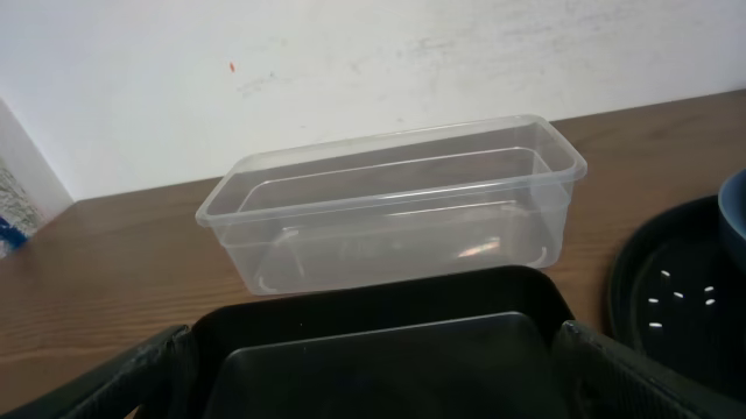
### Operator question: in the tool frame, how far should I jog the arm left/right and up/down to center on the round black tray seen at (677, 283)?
Right by 23.2 centimeters, down by 10.5 centimeters

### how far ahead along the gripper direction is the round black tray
~16.3 centimeters

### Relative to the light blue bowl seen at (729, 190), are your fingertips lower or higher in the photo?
Lower

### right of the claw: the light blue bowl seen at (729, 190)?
Yes

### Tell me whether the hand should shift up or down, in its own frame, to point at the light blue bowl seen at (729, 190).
Down

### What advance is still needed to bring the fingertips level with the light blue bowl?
~19.6 centimeters

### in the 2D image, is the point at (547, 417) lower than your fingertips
Yes

